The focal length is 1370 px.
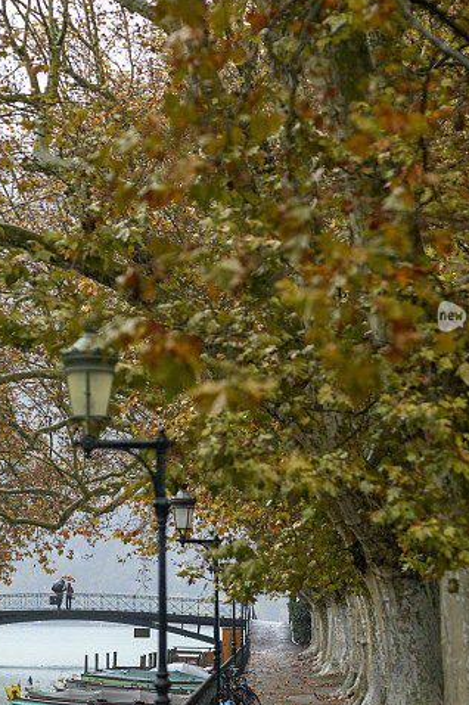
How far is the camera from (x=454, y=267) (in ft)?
38.2

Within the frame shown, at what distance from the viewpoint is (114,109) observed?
21.2 m

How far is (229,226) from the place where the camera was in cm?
1191

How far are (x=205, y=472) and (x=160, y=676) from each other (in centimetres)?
223

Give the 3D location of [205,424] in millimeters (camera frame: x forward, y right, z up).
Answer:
(13649, -286, -712)

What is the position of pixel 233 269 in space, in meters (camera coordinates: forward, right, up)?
(6.18, 0.00, 0.38)

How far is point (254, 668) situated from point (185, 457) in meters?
40.8

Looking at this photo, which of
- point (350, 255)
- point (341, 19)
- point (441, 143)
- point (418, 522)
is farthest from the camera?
point (441, 143)

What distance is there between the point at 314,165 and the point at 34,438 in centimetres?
1457

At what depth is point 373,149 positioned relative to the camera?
10.8m

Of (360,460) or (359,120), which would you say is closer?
(359,120)

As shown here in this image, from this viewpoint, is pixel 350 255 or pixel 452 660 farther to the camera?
pixel 452 660

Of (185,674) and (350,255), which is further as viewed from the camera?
(185,674)

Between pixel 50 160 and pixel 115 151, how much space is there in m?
11.2

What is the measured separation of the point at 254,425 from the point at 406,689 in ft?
24.3

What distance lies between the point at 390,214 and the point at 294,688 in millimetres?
38448

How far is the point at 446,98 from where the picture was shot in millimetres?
12698

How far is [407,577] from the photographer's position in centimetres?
2087

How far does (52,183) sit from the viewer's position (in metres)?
25.2

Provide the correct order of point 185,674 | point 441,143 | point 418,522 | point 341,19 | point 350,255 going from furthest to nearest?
point 185,674 > point 441,143 > point 418,522 > point 341,19 > point 350,255

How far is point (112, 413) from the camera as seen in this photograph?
12450 mm

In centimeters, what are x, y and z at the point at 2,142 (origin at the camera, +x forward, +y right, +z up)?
(2572, -436, 395)

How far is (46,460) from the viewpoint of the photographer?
30390 mm
